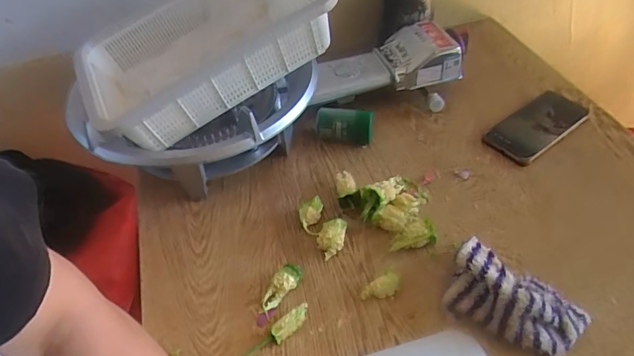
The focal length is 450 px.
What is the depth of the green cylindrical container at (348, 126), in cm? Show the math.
Opposite edges: (315, 123), (372, 128)
Physical size across the view ≈ 8.7 cm
Apparent size = √((372 − 315)² + (128 − 123)²) = 57 px
Distance from the camera = focal length × physical size ÷ apparent size = 450 × 8.7 ÷ 57 = 68.7 cm
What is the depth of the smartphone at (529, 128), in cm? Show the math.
Opposite edges: (482, 140), (588, 110)
Physical size across the view ≈ 16.8 cm
Apparent size = √((588 − 482)² + (140 − 110)²) = 110 px
Distance from the camera = focal length × physical size ÷ apparent size = 450 × 16.8 ÷ 110 = 68.7 cm
